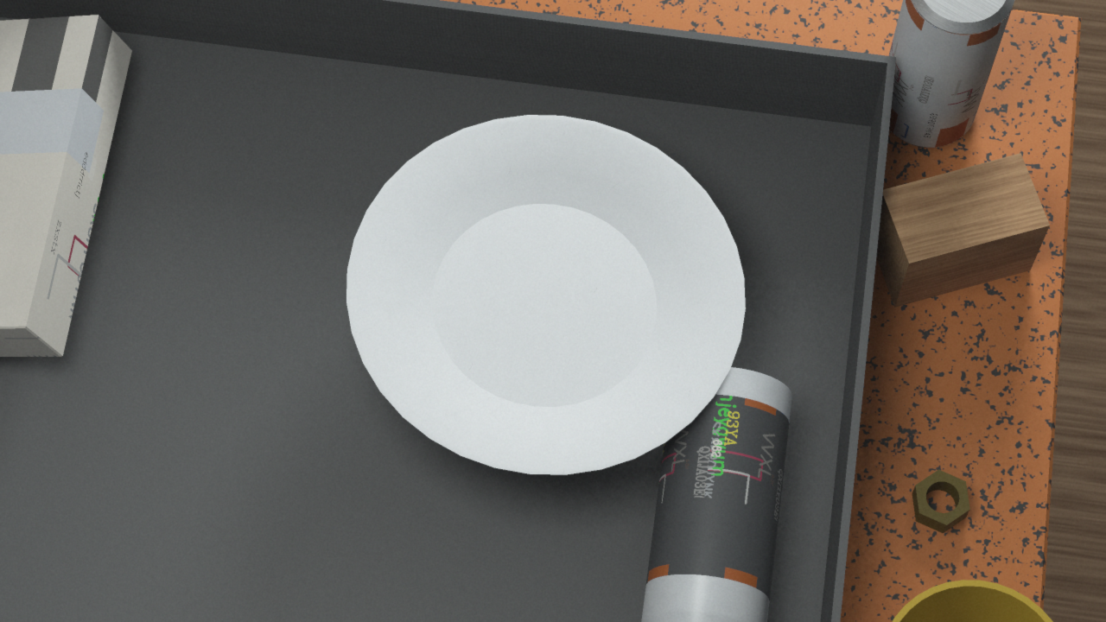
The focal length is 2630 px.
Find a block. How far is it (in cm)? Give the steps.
Pixel: (959, 230)
Edges: (877, 251), (1042, 206)
Size in pixels = √((1042 − 877)² + (251 − 206)²) = 171 px
True size ≈ 8.8 cm
Depth = focal length × true size ÷ size in pixels = 2630 × 8.8 ÷ 171 = 135.3 cm
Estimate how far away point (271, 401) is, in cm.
134.8
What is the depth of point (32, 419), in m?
1.34
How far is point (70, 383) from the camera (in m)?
1.35
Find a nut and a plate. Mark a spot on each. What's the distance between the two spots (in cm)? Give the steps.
Nut: pixel (947, 486), depth ≈ 132.7 cm
Plate: pixel (545, 295), depth ≈ 132.0 cm
Gap in the image plane ≈ 22.5 cm
Depth gap = 132.7 − 132.0 = 0.7 cm
Total distance = √(gap in the image plane² + depth gap²) = √(22.5² + 0.7²) = 22.5 cm
